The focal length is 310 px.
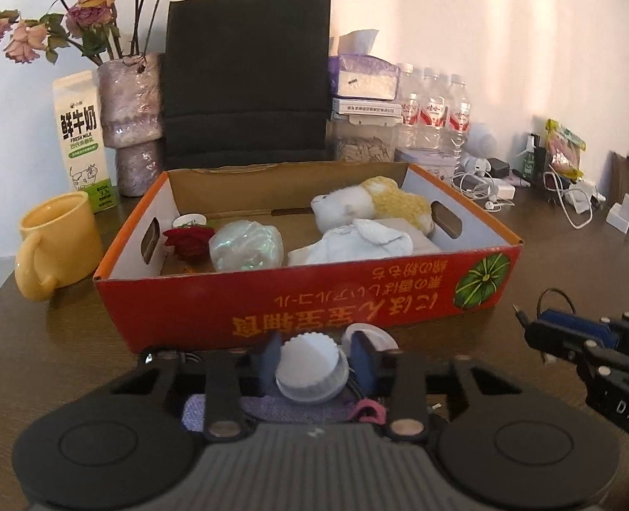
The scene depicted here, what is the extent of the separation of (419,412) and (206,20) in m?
0.521

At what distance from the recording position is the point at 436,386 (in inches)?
3.46

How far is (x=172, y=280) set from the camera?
0.172m

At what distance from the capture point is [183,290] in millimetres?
177

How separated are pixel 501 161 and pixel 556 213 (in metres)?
0.197

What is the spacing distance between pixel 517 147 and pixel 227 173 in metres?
0.720

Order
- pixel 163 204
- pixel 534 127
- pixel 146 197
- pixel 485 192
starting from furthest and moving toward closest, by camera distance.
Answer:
pixel 534 127 → pixel 485 192 → pixel 163 204 → pixel 146 197

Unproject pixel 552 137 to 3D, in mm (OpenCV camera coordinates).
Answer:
(634, -319, 605)

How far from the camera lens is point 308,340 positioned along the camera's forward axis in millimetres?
166

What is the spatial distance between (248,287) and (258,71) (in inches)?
14.61

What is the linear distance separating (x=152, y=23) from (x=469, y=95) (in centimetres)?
66.7

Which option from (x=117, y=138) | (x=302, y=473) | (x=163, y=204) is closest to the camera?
(x=302, y=473)

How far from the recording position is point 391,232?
0.251 m

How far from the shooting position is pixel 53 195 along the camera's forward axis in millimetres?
520

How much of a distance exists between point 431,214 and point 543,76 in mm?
665

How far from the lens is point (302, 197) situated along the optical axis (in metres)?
0.407

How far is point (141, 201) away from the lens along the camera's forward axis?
266 millimetres

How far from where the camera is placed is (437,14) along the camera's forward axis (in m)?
0.466

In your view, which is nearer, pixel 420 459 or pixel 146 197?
pixel 420 459

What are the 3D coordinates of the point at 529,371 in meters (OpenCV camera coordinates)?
(0.175, 0.093, 0.197)

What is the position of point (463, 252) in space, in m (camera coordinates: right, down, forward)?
(0.109, -0.003, 0.210)
